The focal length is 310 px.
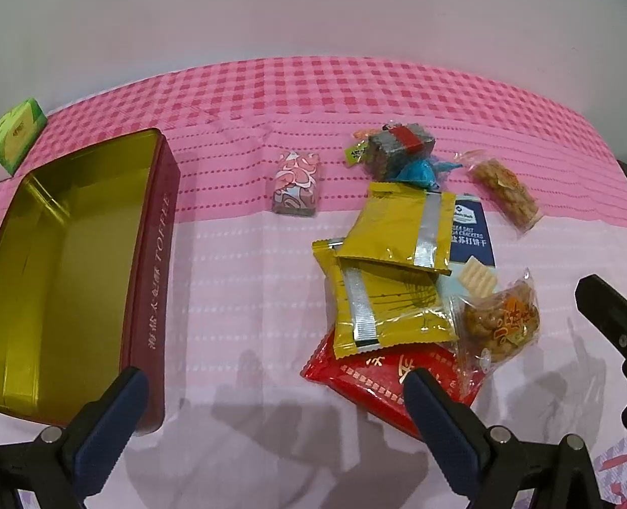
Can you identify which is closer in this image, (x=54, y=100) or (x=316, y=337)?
(x=316, y=337)

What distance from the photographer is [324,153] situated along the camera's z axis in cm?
27.3

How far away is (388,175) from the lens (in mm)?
248

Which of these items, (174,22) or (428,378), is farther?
(174,22)

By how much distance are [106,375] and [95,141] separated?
29.1cm

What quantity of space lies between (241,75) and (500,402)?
44.5 cm

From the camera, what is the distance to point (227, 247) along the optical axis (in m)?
0.221

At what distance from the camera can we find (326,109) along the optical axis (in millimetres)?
310

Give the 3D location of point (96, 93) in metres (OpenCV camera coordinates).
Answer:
(-0.345, -0.279, 0.367)

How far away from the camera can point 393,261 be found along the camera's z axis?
0.178 meters

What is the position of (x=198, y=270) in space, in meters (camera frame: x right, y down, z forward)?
(-0.082, 0.011, 0.211)

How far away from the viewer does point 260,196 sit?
24.1 centimetres

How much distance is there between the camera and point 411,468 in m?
0.148

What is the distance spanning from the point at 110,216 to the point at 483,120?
0.428 metres

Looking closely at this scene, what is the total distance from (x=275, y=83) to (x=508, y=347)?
36.1 cm

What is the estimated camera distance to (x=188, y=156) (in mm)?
273

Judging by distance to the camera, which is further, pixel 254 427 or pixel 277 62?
pixel 277 62
